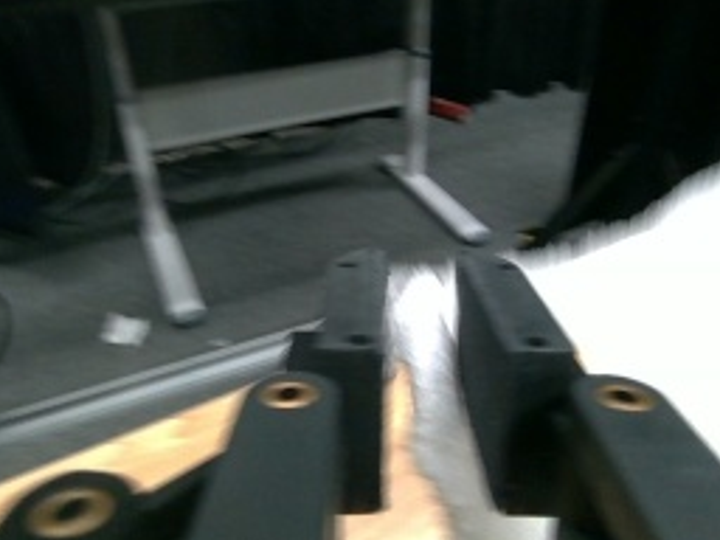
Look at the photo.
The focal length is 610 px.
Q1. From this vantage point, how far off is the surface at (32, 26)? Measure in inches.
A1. 60.4 inches.

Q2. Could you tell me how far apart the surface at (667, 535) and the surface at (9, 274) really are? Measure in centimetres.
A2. 170.1 centimetres.

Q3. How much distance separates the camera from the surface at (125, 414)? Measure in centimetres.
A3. 114.4 centimetres.

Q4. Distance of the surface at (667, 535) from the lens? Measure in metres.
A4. 0.047 metres.

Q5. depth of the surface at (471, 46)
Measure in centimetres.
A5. 214.9 centimetres.

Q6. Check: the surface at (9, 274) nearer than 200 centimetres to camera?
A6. Yes.

